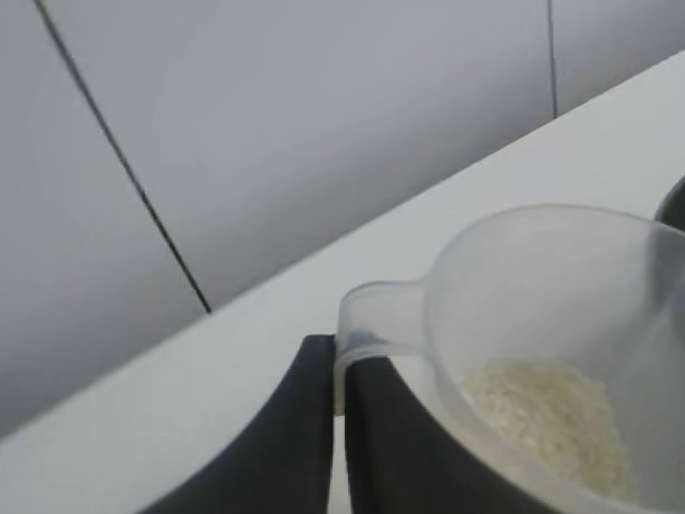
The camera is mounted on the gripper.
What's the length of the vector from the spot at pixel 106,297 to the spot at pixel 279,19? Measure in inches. 9.5 in
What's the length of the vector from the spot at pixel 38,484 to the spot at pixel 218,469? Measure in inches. 11.3 in
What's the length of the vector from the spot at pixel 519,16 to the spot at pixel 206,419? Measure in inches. 15.6 in
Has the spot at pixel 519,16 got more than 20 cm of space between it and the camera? yep
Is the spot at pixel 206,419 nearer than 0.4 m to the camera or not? yep
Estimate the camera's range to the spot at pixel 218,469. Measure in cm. 7.3 cm
